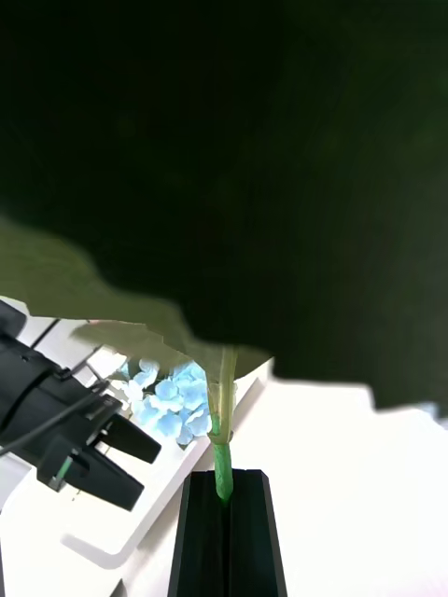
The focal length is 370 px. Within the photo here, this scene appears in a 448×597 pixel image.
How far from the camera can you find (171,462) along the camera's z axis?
578 mm

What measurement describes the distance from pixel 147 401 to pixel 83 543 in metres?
0.193

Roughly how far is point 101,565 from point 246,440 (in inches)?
9.63

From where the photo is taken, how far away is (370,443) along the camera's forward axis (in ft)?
1.375

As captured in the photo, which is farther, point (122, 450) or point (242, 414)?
point (242, 414)

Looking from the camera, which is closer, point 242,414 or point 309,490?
point 309,490

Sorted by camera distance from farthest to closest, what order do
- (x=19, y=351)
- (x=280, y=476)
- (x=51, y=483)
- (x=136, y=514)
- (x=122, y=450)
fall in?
(x=136, y=514), (x=280, y=476), (x=122, y=450), (x=19, y=351), (x=51, y=483)

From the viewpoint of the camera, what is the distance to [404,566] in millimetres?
326

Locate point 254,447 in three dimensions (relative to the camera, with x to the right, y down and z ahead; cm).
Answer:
(4.9, 20.7, 51.4)

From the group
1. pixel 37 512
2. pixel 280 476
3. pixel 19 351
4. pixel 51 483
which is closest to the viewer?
pixel 51 483

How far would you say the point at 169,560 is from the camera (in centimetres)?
47.4

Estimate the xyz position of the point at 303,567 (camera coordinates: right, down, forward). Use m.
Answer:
(0.087, 0.277, 0.374)

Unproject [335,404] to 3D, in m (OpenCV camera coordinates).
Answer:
(0.153, 0.138, 0.481)

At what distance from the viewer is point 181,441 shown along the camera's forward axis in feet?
1.762

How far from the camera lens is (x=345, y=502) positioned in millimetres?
392

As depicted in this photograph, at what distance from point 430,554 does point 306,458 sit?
157mm

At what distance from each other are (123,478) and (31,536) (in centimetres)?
55.0

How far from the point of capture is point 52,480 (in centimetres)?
29.1

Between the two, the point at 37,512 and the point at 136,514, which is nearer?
the point at 136,514

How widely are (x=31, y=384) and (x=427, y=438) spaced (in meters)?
0.398

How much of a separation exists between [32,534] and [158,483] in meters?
0.327

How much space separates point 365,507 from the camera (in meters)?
0.377

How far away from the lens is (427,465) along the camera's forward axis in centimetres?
36.9
